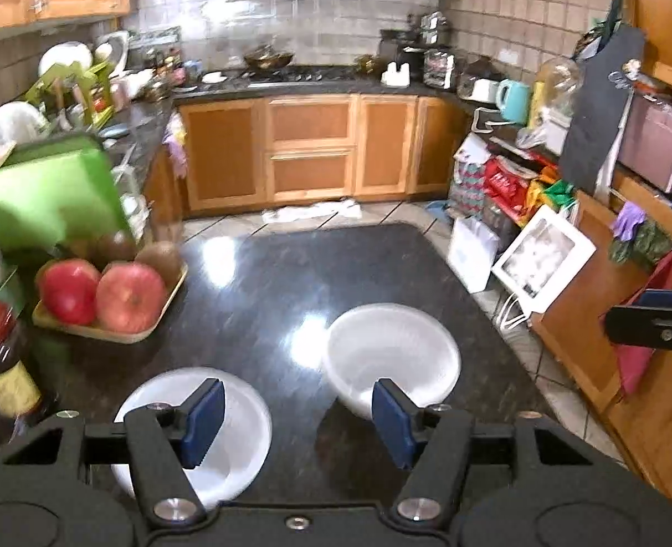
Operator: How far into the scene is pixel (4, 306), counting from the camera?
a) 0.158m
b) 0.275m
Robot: b)
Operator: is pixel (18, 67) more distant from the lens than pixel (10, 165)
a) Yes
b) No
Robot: a)
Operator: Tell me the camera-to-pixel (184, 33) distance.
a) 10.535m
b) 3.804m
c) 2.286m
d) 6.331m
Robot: c)
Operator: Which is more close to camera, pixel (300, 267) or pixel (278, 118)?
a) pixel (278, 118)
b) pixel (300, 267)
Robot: b)
